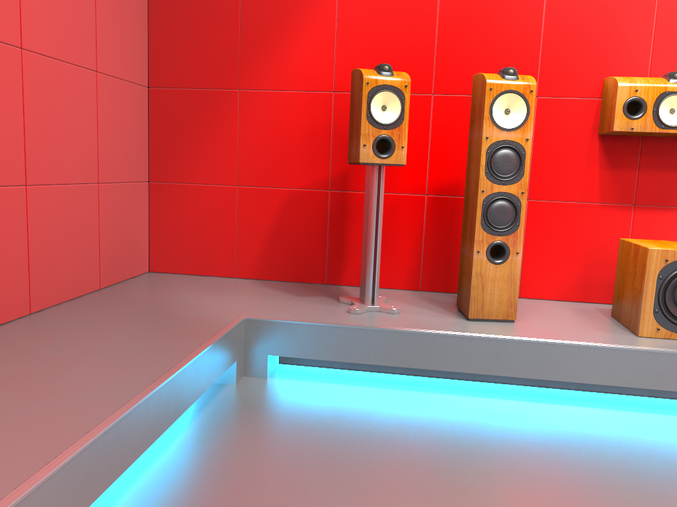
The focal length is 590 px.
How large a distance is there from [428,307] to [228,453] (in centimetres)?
123

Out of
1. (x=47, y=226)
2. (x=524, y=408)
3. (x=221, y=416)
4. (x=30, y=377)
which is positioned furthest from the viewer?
(x=47, y=226)

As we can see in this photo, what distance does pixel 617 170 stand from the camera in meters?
2.84

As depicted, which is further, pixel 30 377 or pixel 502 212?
pixel 502 212

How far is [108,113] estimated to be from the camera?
108 inches

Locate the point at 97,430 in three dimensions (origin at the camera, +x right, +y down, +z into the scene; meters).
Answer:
(-0.55, 0.40, 1.33)

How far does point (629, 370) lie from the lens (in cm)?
219

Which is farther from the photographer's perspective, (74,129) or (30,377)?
(74,129)

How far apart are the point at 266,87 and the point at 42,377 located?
190 centimetres

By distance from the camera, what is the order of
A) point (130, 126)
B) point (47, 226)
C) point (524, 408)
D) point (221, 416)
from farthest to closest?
1. point (130, 126)
2. point (47, 226)
3. point (524, 408)
4. point (221, 416)

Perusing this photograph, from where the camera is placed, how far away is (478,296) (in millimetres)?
2458

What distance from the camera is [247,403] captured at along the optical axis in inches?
84.3

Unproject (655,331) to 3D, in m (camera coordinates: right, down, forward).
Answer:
(1.26, 0.31, 2.32)

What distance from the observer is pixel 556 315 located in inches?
104

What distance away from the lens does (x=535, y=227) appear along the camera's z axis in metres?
2.93

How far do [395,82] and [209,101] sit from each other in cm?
113

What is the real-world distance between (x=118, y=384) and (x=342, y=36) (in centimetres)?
206

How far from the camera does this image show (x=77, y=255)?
2577mm

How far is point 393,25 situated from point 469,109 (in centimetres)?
56

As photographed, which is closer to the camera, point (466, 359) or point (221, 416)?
point (221, 416)

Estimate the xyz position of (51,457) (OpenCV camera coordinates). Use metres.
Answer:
(-0.59, 0.42, 1.21)

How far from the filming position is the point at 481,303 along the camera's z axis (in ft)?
8.08

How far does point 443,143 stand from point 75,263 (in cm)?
182
